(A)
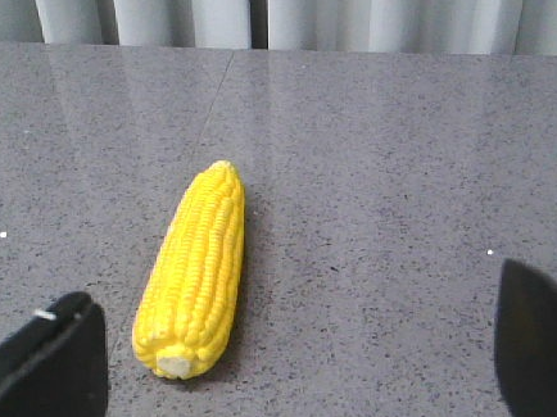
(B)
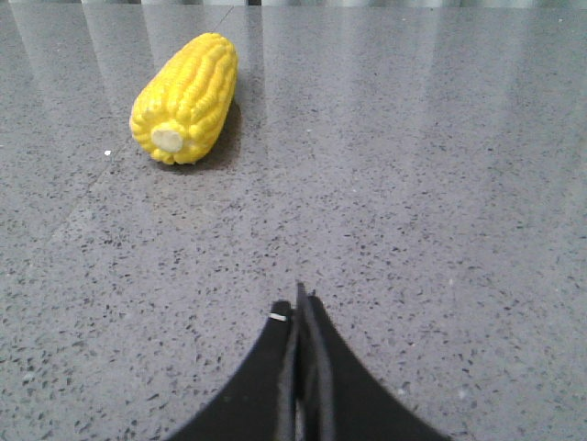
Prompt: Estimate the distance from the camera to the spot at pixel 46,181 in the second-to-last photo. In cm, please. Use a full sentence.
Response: The image puts the spot at pixel 46,181 in the second-to-last photo at a depth of 50.6 cm.

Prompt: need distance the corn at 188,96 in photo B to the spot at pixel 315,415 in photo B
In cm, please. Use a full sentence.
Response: In the real scene, the corn at 188,96 in photo B and the spot at pixel 315,415 in photo B are separated by 21.8 cm, point to point.

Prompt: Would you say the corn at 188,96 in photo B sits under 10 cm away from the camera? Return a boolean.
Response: false

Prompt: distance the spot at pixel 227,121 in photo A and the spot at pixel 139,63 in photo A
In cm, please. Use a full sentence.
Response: Going straight from the spot at pixel 227,121 in photo A to the spot at pixel 139,63 in photo A covers 16.8 cm.

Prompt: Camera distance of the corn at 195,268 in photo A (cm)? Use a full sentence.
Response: Measured from the camera, the corn at 195,268 in photo A is 35.2 cm away.

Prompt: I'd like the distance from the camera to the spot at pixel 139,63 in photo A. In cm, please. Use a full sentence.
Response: The distance between the lens and the spot at pixel 139,63 in photo A is 68.6 cm.

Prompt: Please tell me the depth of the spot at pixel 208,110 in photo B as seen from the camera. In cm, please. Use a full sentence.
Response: The distance between the camera and the spot at pixel 208,110 in photo B comes out to 25.9 cm.

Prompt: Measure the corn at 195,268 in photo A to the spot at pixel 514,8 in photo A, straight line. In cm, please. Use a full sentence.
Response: Measured point to point, the corn at 195,268 in photo A and the spot at pixel 514,8 in photo A are 49.6 cm apart.

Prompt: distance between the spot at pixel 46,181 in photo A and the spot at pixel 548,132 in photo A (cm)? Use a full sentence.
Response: The distance of the spot at pixel 46,181 in photo A from the spot at pixel 548,132 in photo A is about 42.7 cm.

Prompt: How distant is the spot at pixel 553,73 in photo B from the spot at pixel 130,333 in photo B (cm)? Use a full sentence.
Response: The spot at pixel 130,333 in photo B and the spot at pixel 553,73 in photo B are 41.2 cm apart.

